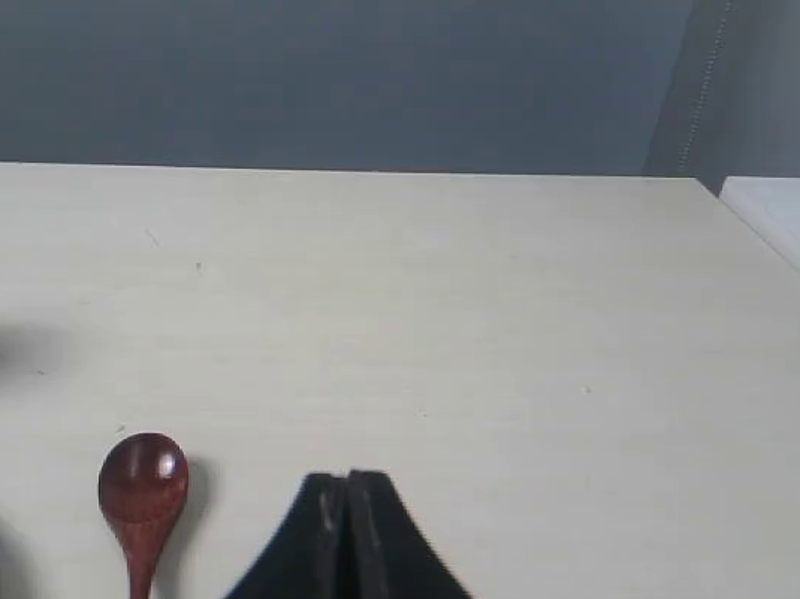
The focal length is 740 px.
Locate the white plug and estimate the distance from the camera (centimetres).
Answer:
not in this picture
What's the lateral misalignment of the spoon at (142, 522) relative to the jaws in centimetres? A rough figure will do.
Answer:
left by 9
